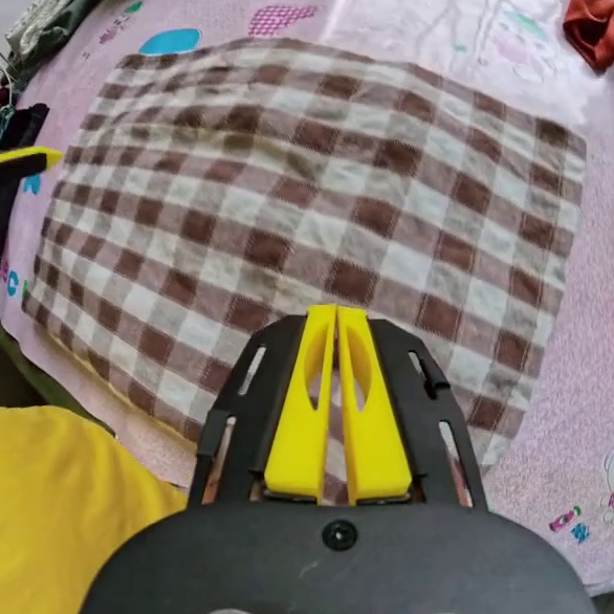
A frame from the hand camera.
Quick check: how far is the spot at (279, 172) from the spot at (556, 409) in meters?
Answer:
0.332 meters
What's the as-the-crow-flies distance from the spot at (444, 302) to the spot at (183, 411) in meters?
Answer:
0.226 meters
Please tell me the depth of the spot at (444, 302) as seen from the camera. [meters]
Answer:
0.200 meters
Find out if the spot at (509, 489) is farther than 0.4 meters from the camera
Answer:
No
Length of the straight line joining the spot at (467, 188) and the spot at (362, 99) in meters?
Answer:
0.118 meters
